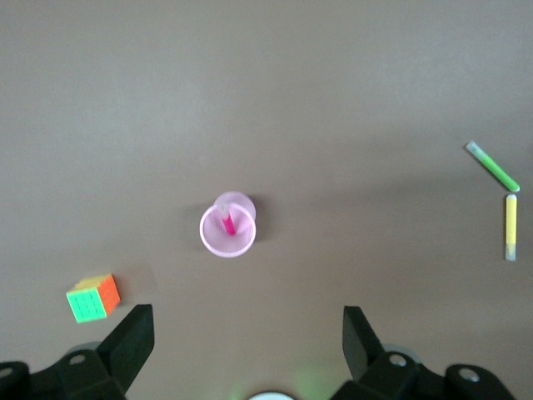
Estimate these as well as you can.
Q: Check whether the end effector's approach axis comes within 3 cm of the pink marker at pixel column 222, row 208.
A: no
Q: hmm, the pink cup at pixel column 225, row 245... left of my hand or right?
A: left
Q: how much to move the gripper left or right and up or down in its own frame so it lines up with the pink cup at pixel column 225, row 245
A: left 2.6 in, down 1.8 in
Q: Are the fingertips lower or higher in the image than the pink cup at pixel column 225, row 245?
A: lower
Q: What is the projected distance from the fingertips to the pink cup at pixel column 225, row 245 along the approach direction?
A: 15.7 in
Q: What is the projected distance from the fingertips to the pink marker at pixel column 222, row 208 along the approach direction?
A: 13.5 in
